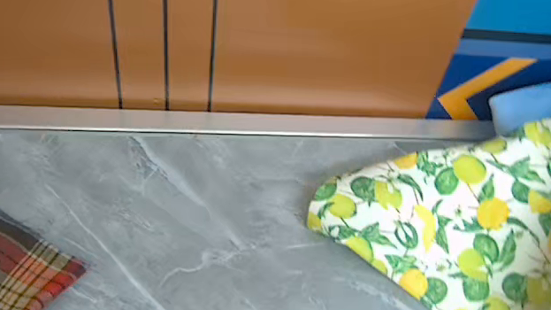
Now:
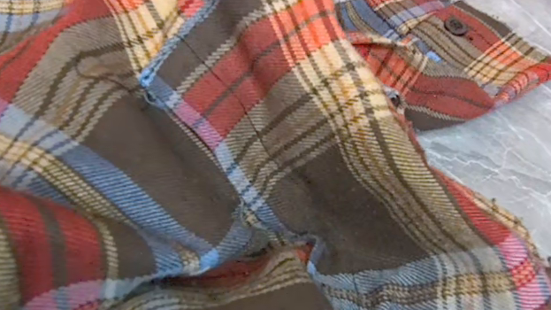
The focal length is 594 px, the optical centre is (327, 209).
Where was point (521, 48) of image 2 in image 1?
[46, 257]
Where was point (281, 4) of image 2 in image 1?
out of view
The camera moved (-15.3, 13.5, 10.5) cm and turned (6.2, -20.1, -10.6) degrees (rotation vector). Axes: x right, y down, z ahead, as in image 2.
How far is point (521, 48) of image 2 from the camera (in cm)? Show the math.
Match in image 1: (46, 257)
Lens distortion: small, but non-square pixels can throw off triangulation
Estimated depth ≈ 32.3 cm
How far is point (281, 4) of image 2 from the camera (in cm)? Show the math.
Match in image 1: out of view, so can't triangulate
Estimated depth ≈ 17.0 cm
